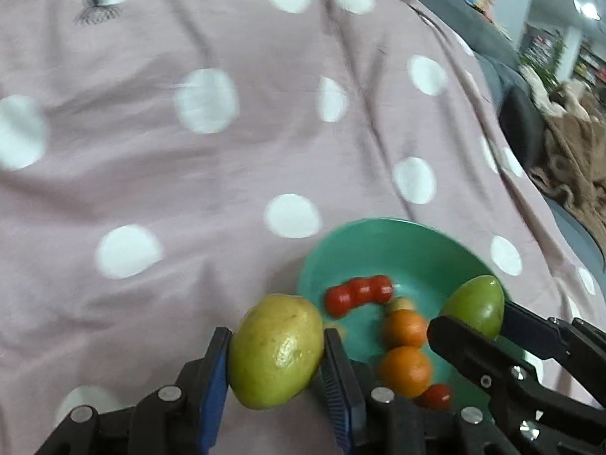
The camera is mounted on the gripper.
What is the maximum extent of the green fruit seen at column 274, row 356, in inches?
1.8 in.
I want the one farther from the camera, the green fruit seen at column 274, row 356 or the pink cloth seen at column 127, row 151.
The pink cloth.
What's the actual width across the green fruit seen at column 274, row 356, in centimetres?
3.2 cm.
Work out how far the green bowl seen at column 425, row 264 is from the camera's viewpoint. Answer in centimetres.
29.4 cm.
